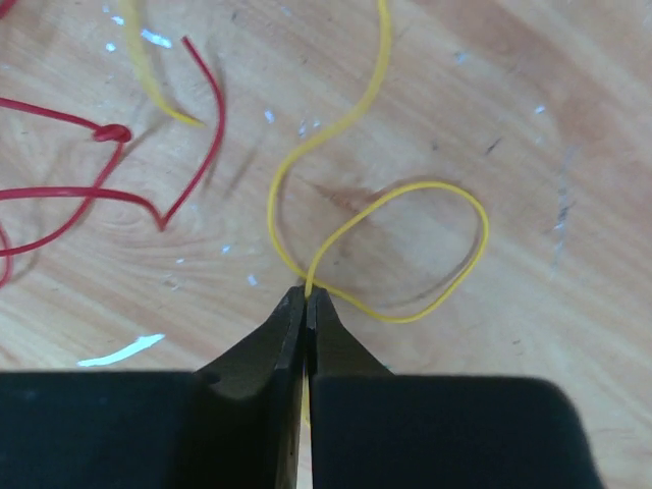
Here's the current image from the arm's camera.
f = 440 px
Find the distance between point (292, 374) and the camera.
89 millimetres

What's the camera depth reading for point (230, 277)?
149 millimetres

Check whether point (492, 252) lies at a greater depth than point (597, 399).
no

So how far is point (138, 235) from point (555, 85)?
139 millimetres

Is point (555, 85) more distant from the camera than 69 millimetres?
yes

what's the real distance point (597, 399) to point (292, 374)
145 millimetres

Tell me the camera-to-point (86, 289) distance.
150 millimetres

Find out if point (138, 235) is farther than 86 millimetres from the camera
yes

